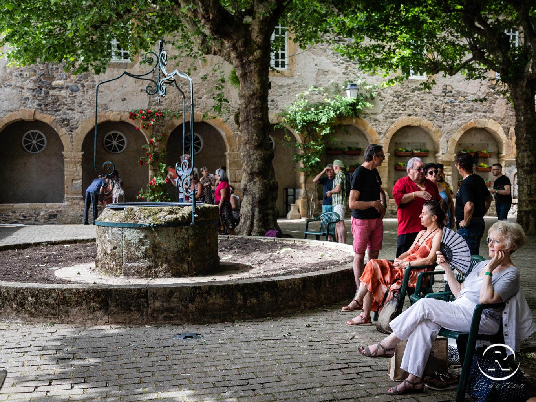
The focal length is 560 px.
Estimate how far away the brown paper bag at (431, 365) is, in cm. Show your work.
Opposite edges: (388, 362), (448, 355)
Physical size ~ 37.6 cm
Apparent size = sqrt((448 - 388)**2 + (362 - 355)**2) = 60 px
Depth = focal length * physical size / apparent size = 560 * 37.6 / 60 = 350.9 cm
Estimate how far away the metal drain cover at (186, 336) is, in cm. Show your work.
Opposite edges: (173, 336), (203, 336)
Physical size ~ 24.8 cm
Apparent size = 203 - 173 = 30 px
Depth = focal length * physical size / apparent size = 560 * 24.8 / 30 = 462.9 cm
